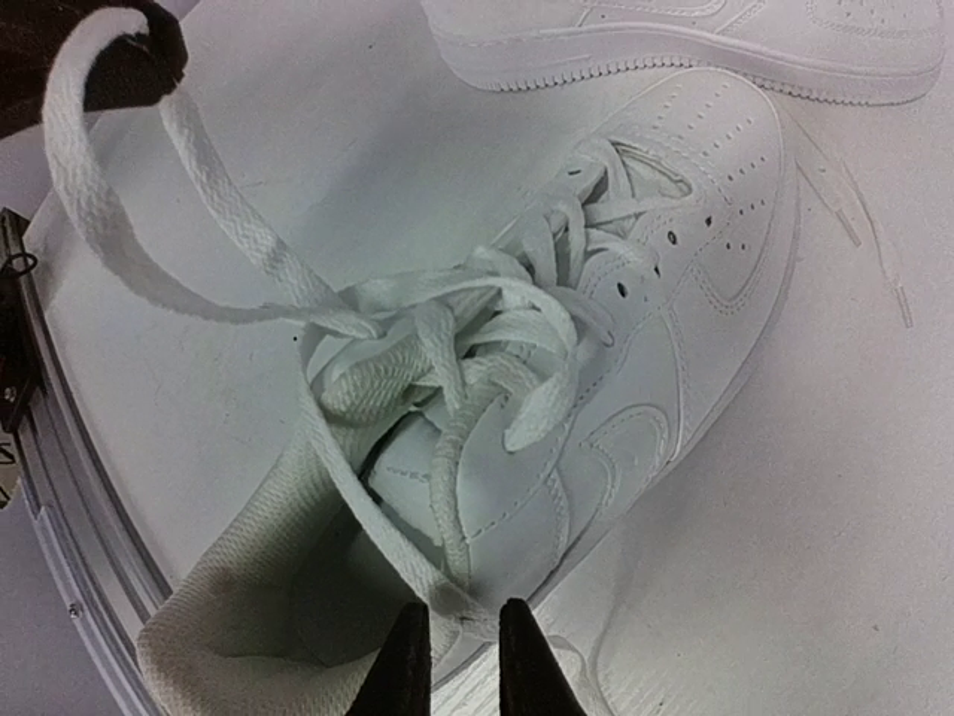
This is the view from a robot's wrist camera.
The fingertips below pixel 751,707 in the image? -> No.
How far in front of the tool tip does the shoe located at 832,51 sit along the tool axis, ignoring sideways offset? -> About 144 mm, forward only.
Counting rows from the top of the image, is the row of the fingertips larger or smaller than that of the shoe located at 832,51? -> The row number is larger for the fingertips.
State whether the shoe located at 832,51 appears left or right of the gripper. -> Hmm, right.
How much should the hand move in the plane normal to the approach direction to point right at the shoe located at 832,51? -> It's 162 mm right and 140 mm up in the gripper's frame.
